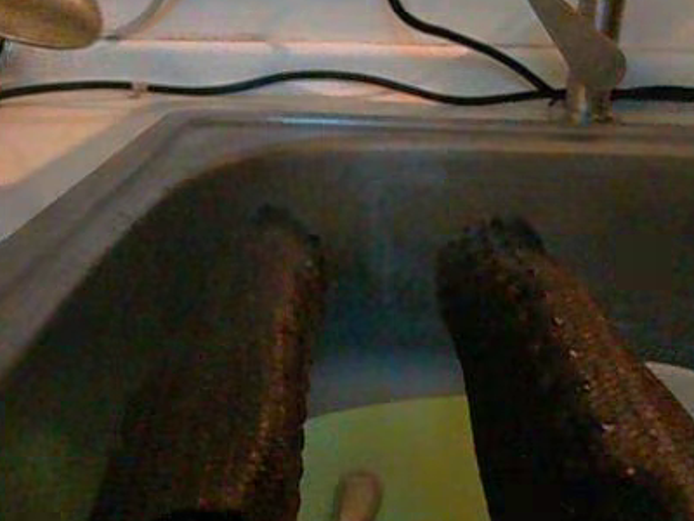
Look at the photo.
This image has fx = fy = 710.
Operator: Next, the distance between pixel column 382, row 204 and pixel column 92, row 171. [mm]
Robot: 165 millimetres or so.
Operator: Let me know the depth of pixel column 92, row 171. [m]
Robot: I'd say 0.348 metres.
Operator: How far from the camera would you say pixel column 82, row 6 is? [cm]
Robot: I'd estimate 17.4 centimetres.
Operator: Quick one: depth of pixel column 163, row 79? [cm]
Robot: Around 48.4 centimetres.
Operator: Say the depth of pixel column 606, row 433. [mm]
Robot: Close to 64 millimetres.
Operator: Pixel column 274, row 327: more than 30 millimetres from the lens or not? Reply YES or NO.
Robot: YES
